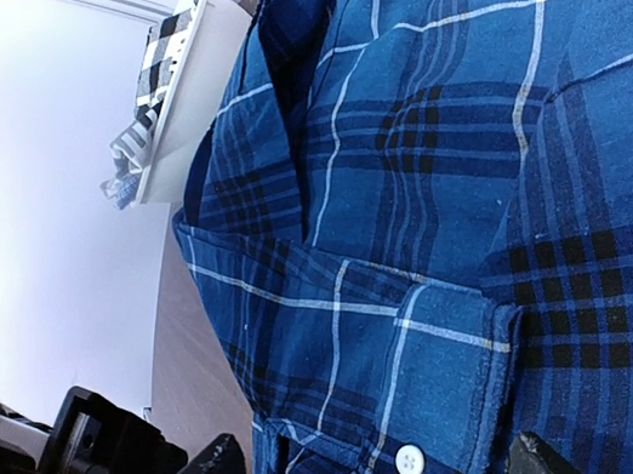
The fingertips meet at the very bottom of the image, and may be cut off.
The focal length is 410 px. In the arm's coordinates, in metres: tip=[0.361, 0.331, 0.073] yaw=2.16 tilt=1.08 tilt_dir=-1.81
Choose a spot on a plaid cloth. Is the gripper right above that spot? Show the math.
Plaid cloth: at (465, 220)
Going straight down, the gripper lands at: (481, 436)
Offset right in the picture ≈ -0.007 m
Offset up in the picture ≈ 0.074 m
Picture right, in the arm's axes = (cos(yaw), sin(yaw)) = (cos(2.16), sin(2.16)) = (-0.556, 0.831)
Picture up, in the arm's axes = (-sin(yaw), cos(yaw)) = (-0.831, -0.556)
Move = offset right * picture right + offset up * picture up = -0.007 * (-0.556, 0.831) + 0.074 * (-0.831, -0.556) = (-0.058, -0.047) m
Target = tip + move = (0.361, 0.331) + (-0.058, -0.047) = (0.303, 0.284) m
Distance to move = sqrt((-0.058)^2 + (-0.047)^2) = 0.075 m
Lined up (within 0.02 m)? 0.075 >= 0.02, so no
